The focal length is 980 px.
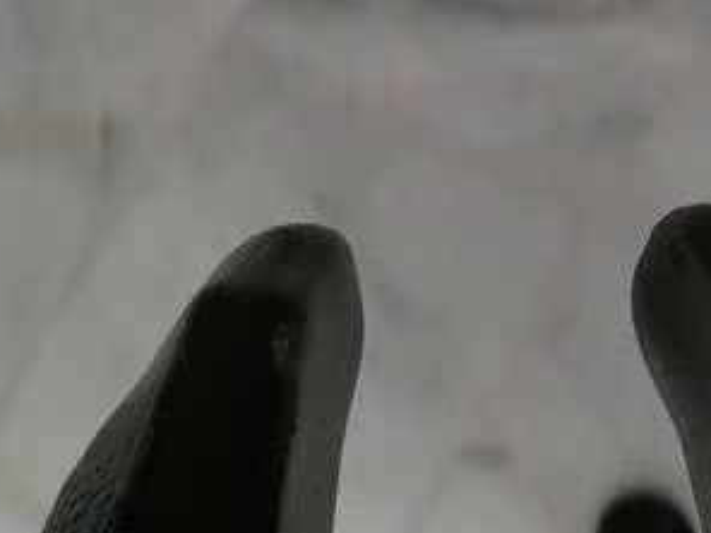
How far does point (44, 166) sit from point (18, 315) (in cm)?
12.4

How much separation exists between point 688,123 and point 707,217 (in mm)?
612

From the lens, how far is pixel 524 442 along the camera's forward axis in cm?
66.3

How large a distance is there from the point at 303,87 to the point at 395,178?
116 millimetres

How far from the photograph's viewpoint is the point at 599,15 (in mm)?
711

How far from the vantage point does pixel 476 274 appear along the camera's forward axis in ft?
2.253

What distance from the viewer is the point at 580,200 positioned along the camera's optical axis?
677 millimetres

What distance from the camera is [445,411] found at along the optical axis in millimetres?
677

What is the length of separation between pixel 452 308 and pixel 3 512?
386 millimetres

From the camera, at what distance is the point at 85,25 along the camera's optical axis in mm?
824

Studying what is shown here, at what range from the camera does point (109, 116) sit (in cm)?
81.3

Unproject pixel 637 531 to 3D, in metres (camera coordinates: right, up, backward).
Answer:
(0.183, -0.172, -0.629)

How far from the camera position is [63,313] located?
80.5 cm

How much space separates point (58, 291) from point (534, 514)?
41.7 centimetres

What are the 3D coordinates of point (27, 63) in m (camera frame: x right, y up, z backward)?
(-0.276, 0.172, -0.831)

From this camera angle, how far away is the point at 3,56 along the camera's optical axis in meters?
0.836

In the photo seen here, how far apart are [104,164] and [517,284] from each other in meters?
0.359

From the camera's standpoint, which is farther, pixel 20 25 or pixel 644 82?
pixel 20 25

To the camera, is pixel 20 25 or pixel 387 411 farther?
pixel 20 25

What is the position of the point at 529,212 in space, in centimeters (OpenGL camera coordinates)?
(12.5, 3.8, -68.5)
